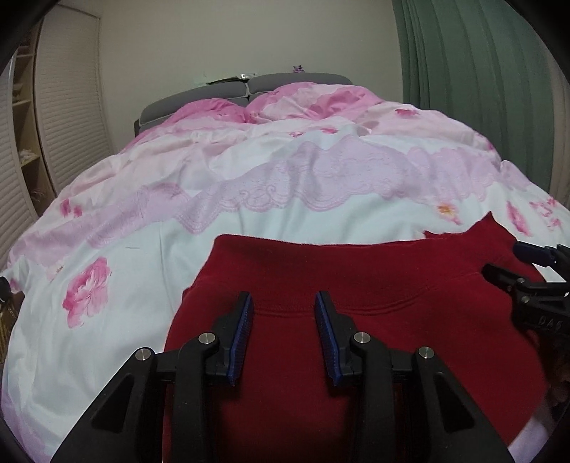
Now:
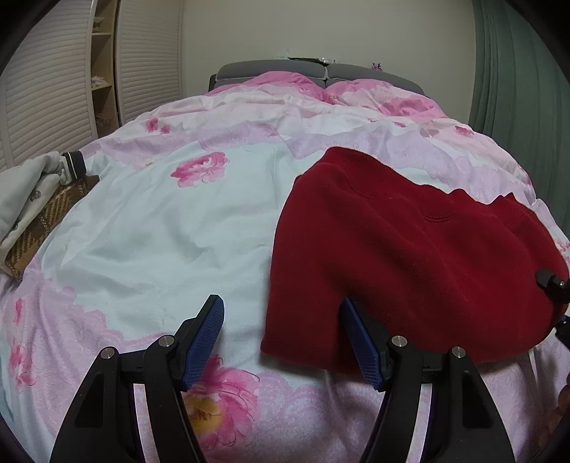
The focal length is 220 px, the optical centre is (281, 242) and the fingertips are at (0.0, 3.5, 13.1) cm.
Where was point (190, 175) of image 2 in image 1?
[76, 306]
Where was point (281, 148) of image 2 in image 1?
[171, 229]
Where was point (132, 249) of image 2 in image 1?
[61, 403]
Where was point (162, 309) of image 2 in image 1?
out of view
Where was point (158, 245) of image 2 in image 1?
[78, 401]
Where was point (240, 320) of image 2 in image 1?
out of view
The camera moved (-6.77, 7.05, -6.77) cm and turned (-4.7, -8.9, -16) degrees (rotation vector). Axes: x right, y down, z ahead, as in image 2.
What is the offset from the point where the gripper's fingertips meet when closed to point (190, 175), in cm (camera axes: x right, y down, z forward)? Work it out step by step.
Match in image 1: (76, 306)
Lens distortion: too large to triangulate
Depth ≈ 22.4 cm
Right of the camera ≈ -10.3 cm
Down from the camera ≈ -7.5 cm
Offset = (right, down, depth) - fingertips = (-10.3, -7.5, 22.4) - (0.0, 3.5, 13.1) = (-10.3, -11.0, 9.3) cm
Would closing now pinch that exact spot? no
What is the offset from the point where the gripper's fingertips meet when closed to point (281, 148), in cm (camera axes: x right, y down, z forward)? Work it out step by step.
Match in image 1: (171, 229)
Lens distortion: too large to triangulate
Depth ≈ 28.2 cm
Right of the camera ≈ -0.1 cm
Down from the camera ≈ -12.8 cm
Offset = (right, down, depth) - fingertips = (-0.1, -12.8, 28.2) - (0.0, 3.5, 13.1) = (-0.1, -16.3, 15.1) cm
Would closing now pinch that exact spot? no
